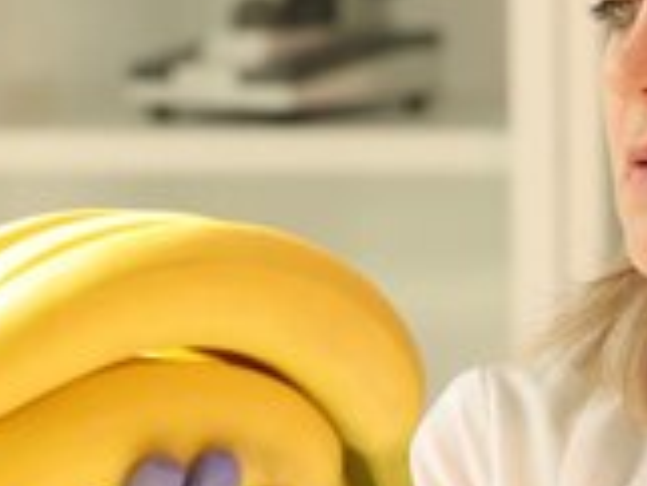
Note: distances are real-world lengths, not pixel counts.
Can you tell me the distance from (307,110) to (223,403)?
1563 millimetres

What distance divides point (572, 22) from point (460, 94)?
262 mm

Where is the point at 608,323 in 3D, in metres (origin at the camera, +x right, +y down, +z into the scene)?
(0.15, 0.04, 1.76)

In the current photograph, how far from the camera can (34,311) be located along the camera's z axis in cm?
118

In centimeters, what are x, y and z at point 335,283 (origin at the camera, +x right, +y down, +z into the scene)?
(0, 1, 128)

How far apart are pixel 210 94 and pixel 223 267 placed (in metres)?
1.58

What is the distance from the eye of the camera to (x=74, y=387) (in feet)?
3.98

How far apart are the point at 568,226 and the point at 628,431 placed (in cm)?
94

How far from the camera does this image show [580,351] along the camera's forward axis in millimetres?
1764

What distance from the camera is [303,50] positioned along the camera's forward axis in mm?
2798

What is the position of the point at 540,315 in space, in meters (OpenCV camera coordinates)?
(0.17, 0.06, 2.68)

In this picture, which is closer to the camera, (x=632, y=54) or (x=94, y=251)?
(x=94, y=251)

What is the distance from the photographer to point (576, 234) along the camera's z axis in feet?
8.73

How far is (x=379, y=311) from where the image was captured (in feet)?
4.25

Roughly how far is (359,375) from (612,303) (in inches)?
19.7

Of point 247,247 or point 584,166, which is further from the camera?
point 584,166

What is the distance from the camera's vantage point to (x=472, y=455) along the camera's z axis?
1736 mm

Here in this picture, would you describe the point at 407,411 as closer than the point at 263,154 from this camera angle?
Yes

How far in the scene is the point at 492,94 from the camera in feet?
9.40

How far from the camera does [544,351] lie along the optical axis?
1.79m

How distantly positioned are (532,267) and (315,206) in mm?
316

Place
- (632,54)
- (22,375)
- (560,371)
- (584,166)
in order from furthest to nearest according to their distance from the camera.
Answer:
(584,166) > (560,371) > (632,54) > (22,375)

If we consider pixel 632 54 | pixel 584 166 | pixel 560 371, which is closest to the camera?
pixel 632 54
